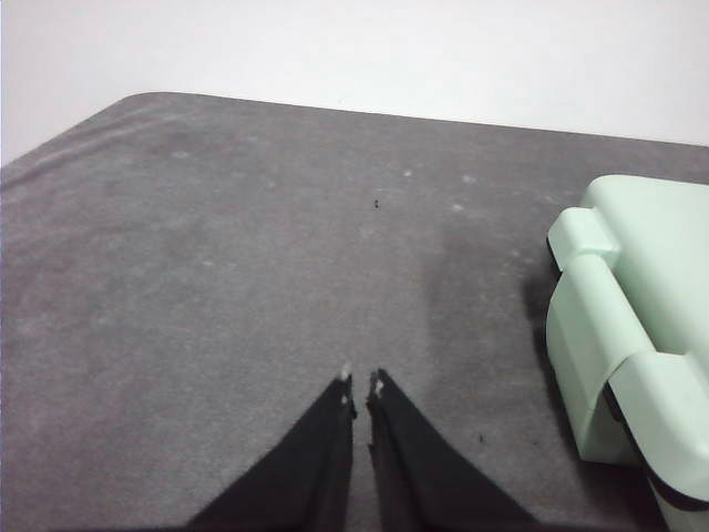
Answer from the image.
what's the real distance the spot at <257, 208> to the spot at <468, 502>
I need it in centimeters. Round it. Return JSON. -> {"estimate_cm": 39}
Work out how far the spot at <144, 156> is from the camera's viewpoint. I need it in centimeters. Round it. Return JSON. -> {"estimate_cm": 51}
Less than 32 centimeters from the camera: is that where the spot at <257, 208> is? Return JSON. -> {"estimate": false}
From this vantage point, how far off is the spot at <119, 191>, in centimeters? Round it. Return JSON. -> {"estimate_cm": 44}
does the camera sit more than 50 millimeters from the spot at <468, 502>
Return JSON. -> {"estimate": true}
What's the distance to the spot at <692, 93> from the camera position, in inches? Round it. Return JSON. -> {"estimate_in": 25}
